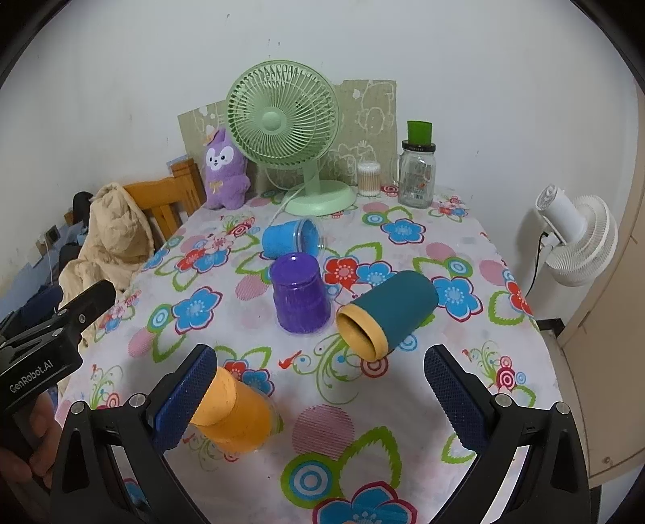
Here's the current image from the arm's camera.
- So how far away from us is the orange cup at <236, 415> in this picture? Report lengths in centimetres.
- 15.3 cm
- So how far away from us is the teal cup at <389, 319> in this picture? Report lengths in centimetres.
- 23.0 cm
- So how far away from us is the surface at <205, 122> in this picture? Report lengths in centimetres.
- 54.6 cm
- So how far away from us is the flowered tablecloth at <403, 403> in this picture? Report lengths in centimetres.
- 21.0 cm
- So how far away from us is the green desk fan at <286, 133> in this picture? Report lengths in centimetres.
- 37.3 cm
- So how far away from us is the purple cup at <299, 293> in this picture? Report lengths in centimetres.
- 25.2 cm
